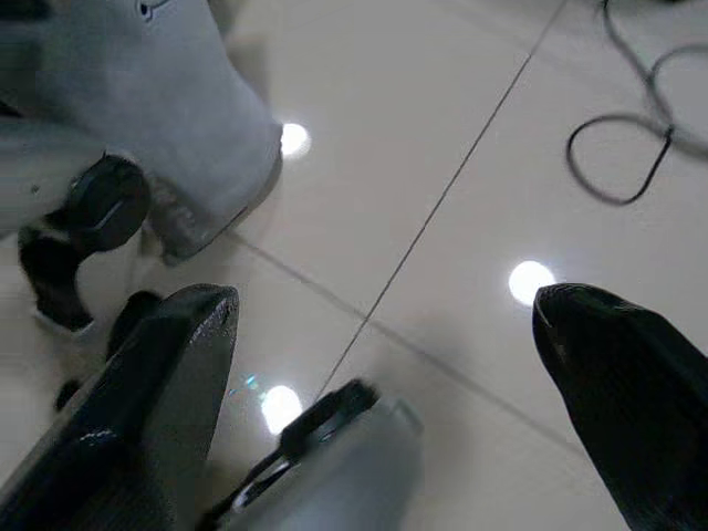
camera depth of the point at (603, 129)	73 cm
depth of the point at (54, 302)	48 cm
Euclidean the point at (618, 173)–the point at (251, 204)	58 cm
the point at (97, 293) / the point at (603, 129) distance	76 cm
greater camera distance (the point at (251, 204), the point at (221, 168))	The point at (251, 204)
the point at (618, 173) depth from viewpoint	71 cm
